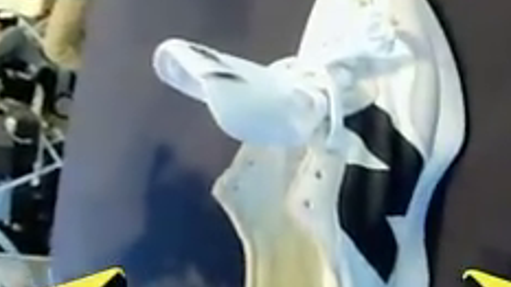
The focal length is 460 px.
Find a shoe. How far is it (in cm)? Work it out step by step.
Position in the image: (349, 125)
Edges: (217, 201), (459, 149)
Size in the image = √((459 - 217)² + (201 - 149)²) = 248 px
Actual size ≈ 15.1 cm
Depth = focal length × actual size / size in the image = 460 × 15.1 / 248 = 28.0 cm
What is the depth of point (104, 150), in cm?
71.3
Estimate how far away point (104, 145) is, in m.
0.717
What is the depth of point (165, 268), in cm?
51.6
